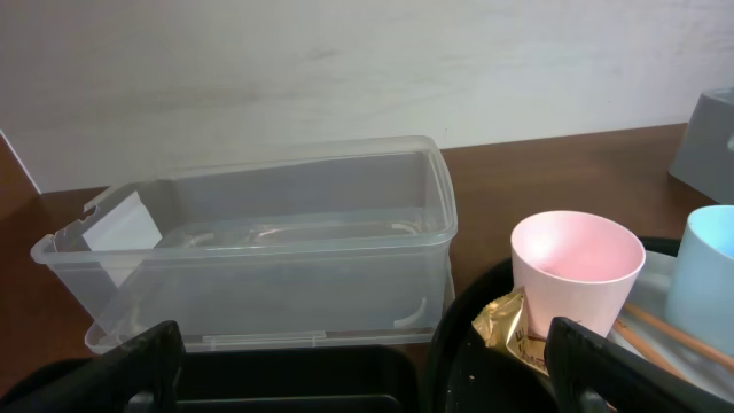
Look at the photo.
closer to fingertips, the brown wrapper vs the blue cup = the brown wrapper
